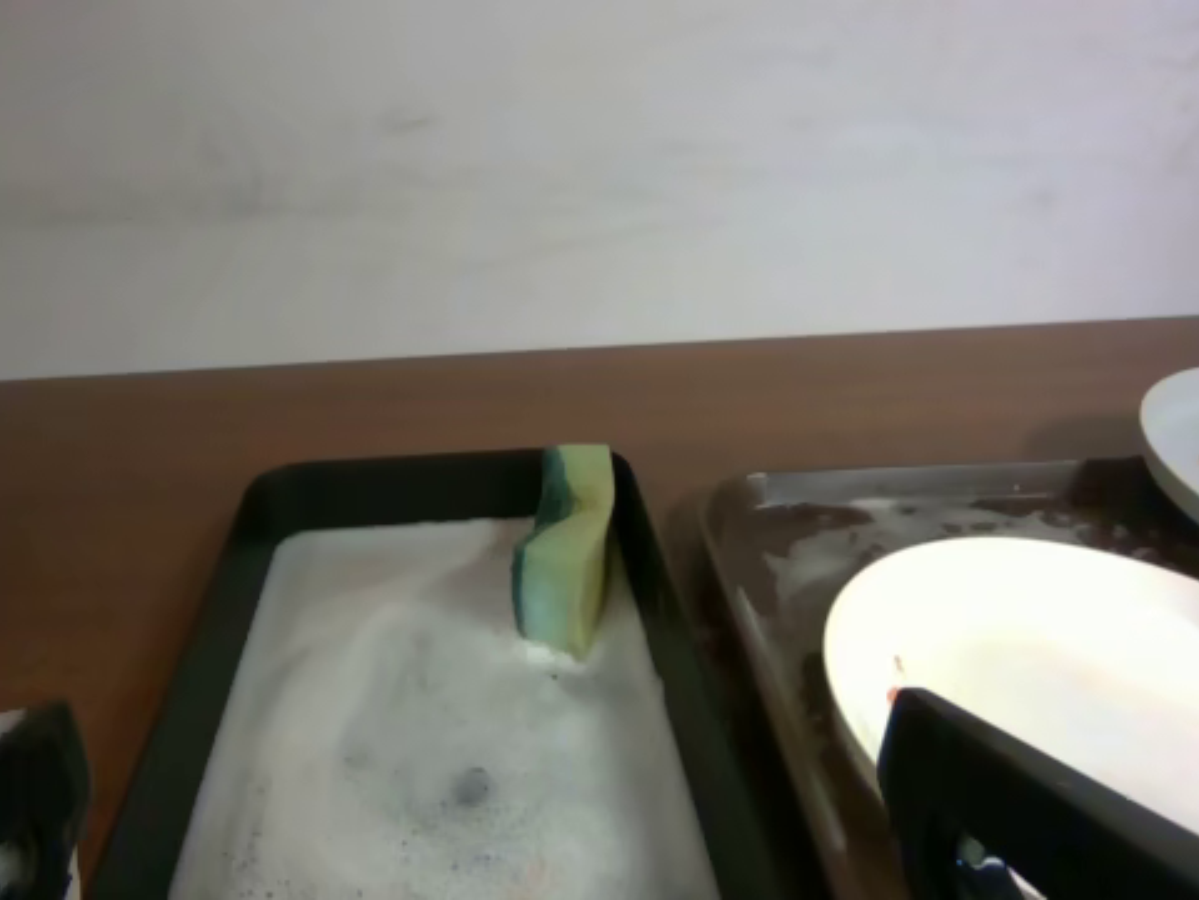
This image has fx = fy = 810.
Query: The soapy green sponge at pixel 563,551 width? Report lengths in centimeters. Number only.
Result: 3.5
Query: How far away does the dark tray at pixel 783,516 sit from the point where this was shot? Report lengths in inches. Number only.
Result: 16.6
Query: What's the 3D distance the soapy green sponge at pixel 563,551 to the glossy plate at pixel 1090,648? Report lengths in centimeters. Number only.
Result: 22.3
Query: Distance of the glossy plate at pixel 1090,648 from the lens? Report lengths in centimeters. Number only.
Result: 33.2
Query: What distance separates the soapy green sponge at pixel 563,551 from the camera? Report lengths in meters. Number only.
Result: 0.327
